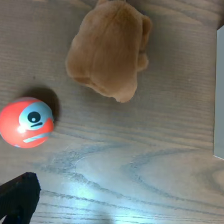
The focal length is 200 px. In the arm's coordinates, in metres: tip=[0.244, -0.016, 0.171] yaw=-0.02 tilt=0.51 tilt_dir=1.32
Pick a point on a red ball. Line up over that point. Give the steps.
Red ball: at (25, 122)
Where the gripper would land: (114, 142)
Gap right in the image ≈ -0.097 m
Gap up in the image ≈ 0.026 m
Image right, in the arm's axes = (cos(yaw), sin(yaw)) = (cos(-0.02), sin(-0.02)) = (1.000, -0.020)
Image up, in the arm's axes = (-sin(yaw), cos(yaw)) = (0.020, 1.000)
Move = gap right × image right + gap up × image up = -0.097 × (1.000, -0.020) + 0.026 × (0.020, 1.000) = (-0.096, 0.028) m
Goal = tip + move = (0.244, -0.016) + (-0.096, 0.028) = (0.148, 0.012) m
Length of the move = √((-0.096)² + 0.028²) = 0.100 m
Lined up to begin with (within 0.02 m)? 0.100 ≥ 0.02, so no
